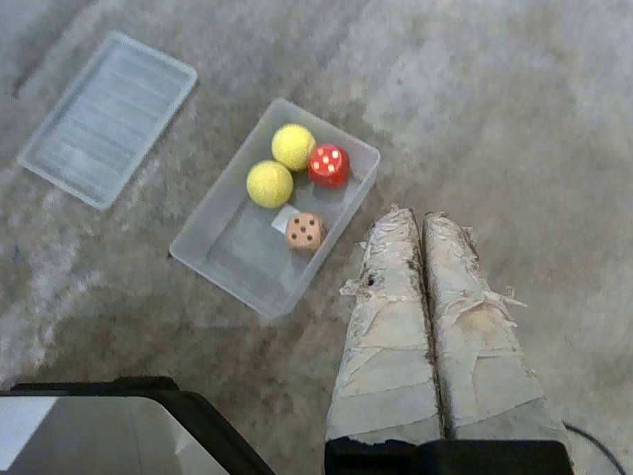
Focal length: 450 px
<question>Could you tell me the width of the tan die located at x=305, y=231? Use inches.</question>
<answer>2.1 in</answer>
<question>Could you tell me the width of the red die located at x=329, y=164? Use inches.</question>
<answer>2.4 in</answer>
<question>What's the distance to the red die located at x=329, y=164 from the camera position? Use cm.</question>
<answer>63.6 cm</answer>
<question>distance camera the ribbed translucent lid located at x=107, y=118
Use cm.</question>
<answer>73.6 cm</answer>
